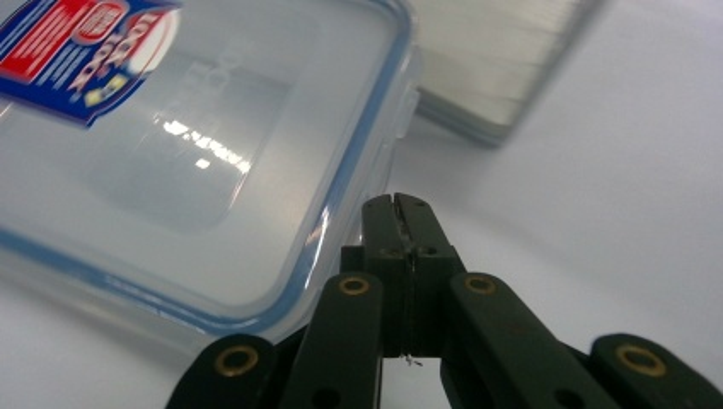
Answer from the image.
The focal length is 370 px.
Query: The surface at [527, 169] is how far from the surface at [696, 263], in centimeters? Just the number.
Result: 8.1
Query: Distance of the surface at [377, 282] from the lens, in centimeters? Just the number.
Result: 7.3
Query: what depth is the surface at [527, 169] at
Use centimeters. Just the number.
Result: 17.8
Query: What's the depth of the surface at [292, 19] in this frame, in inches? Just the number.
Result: 7.7
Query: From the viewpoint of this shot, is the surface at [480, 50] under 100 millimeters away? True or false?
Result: False
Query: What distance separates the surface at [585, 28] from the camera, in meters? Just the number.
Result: 0.206
